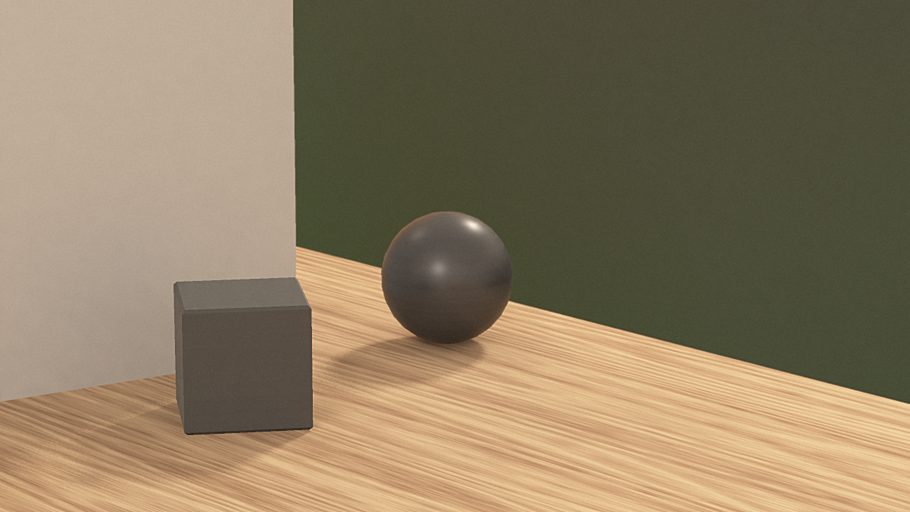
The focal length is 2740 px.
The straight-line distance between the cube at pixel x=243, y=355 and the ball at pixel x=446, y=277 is 0.119 m.
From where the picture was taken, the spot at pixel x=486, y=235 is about 1.016 m away.
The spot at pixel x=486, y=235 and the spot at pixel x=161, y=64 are 0.140 m apart.
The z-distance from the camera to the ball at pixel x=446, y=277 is 1.004 m.
